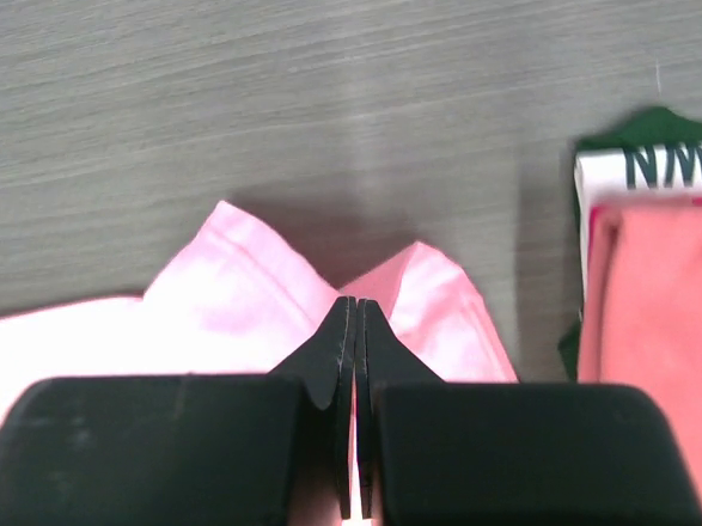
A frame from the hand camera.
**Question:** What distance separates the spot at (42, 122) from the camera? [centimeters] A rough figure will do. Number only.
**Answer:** 31

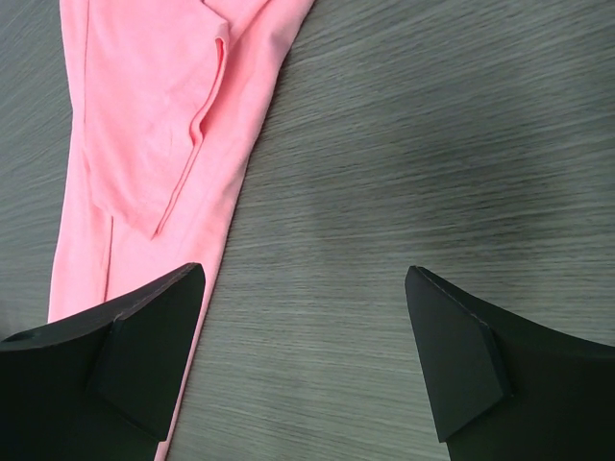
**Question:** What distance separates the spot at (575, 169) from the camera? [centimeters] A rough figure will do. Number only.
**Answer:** 15

